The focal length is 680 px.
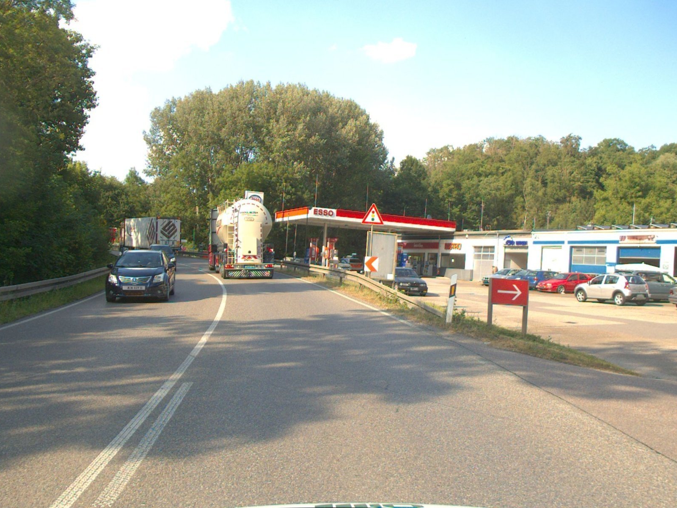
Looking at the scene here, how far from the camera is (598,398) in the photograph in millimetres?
7534

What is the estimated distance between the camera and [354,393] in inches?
292

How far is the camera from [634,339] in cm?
1972

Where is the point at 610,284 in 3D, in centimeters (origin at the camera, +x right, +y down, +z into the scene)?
(1414, 149, 3569)

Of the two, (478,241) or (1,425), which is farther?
(478,241)

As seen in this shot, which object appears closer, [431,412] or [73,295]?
[431,412]

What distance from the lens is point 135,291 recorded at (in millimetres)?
20353

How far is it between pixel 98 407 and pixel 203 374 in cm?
198

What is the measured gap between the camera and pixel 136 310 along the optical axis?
17.1m

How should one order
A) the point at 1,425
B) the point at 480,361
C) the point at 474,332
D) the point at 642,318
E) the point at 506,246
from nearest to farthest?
1. the point at 1,425
2. the point at 480,361
3. the point at 474,332
4. the point at 642,318
5. the point at 506,246

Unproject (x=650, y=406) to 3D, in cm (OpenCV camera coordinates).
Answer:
(335, 157, 739)

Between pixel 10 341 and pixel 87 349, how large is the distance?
2007 mm

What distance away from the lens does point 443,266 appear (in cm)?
6883

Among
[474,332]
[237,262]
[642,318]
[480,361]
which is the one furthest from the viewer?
[237,262]

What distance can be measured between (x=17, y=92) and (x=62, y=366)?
31165mm

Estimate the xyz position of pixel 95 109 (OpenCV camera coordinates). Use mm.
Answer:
(-19711, -11206, 55222)

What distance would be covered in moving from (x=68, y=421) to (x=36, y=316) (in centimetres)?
1072

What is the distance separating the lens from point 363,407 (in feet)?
22.0

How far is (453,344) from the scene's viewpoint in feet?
37.4

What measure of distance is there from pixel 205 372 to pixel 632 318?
886 inches

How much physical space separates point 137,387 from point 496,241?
55.7 meters

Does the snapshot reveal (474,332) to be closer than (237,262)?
Yes

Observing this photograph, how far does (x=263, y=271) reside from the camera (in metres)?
33.3
